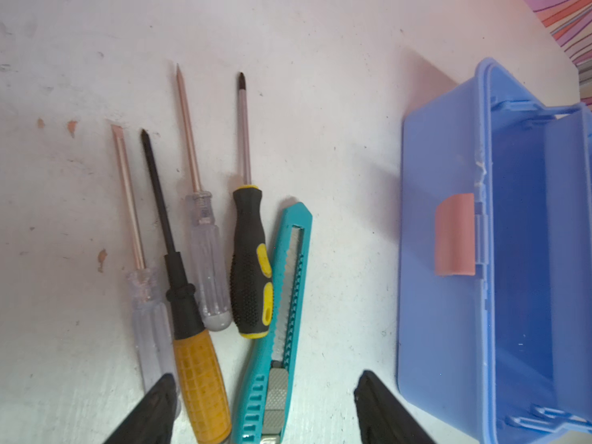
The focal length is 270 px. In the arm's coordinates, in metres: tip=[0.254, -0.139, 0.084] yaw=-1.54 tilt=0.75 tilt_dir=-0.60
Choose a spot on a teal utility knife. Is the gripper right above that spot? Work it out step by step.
Teal utility knife: at (283, 317)
Going straight down, the gripper lands at: (211, 351)
Gap right in the image ≈ 0.052 m
Gap up in the image ≈ 0.010 m
Image right, in the arm's axes = (cos(yaw), sin(yaw)) = (cos(-1.54), sin(-1.54)) = (0.031, -1.000)
Image up, in the arm's axes = (-sin(yaw), cos(yaw)) = (1.000, 0.031)
Move = gap right × image right + gap up × image up = 0.052 × (0.031, -1.000) + 0.010 × (1.000, 0.031) = (0.012, -0.052) m
New position = tip + move = (0.254, -0.139) + (0.012, -0.052) = (0.266, -0.191) m
Distance to move = √(0.012² + (-0.052)²) = 0.053 m
Lined up (within 0.02 m)? 0.053 ≥ 0.02, so no
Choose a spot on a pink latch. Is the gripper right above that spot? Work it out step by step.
Pink latch: at (454, 236)
Going straight down, the gripper lands at: (211, 351)
Gap right in the image ≈ 0.140 m
Gap up in the image ≈ 0.059 m
Image right, in the arm's axes = (cos(yaw), sin(yaw)) = (cos(-1.54), sin(-1.54)) = (0.031, -1.000)
Image up, in the arm's axes = (-sin(yaw), cos(yaw)) = (1.000, 0.031)
Move = gap right × image right + gap up × image up = 0.140 × (0.031, -1.000) + 0.059 × (1.000, 0.031) = (0.063, -0.138) m
New position = tip + move = (0.254, -0.139) + (0.063, -0.138) = (0.317, -0.277) m
Distance to move = √(0.063² + (-0.138)²) = 0.152 m
Lined up (within 0.02 m)? 0.152 ≥ 0.02, so no
